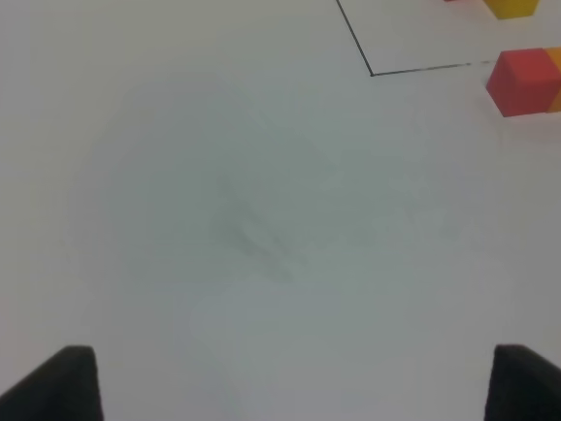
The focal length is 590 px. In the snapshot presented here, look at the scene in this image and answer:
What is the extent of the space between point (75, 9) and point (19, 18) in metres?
0.044

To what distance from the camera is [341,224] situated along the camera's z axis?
382 millimetres

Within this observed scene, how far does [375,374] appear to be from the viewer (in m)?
0.323

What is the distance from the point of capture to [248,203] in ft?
1.275

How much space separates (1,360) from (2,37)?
0.270 meters

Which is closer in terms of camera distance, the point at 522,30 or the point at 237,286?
the point at 237,286

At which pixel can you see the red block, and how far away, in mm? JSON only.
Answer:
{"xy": [523, 80], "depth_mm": 427}

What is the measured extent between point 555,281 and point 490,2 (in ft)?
0.939

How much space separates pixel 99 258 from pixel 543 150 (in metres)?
0.320

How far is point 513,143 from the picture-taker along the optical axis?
0.437m

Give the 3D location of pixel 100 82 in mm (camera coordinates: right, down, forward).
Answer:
(-135, -96, 447)

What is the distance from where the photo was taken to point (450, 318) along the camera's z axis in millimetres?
347

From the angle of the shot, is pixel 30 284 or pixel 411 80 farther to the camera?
pixel 411 80

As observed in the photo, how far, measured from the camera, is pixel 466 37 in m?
0.511

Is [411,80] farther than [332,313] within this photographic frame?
Yes

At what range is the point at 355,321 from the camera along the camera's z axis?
1.120ft

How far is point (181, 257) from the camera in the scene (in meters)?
0.361

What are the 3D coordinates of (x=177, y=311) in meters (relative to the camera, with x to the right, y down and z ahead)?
(-0.059, 0.058, 0.337)
